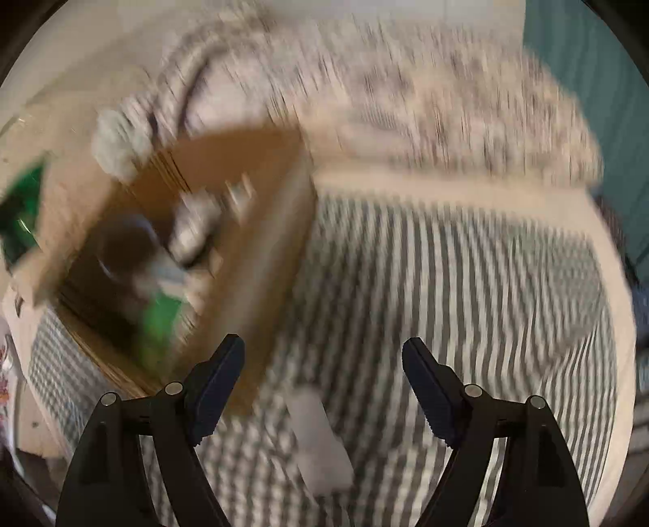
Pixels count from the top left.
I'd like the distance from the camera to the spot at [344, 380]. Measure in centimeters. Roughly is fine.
23 cm
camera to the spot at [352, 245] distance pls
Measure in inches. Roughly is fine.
13 in
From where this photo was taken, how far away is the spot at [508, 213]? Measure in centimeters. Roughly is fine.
30 cm
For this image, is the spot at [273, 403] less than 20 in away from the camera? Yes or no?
yes
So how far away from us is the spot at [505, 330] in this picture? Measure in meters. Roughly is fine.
0.23 m
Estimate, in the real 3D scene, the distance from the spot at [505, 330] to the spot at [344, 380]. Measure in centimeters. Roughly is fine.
19 cm
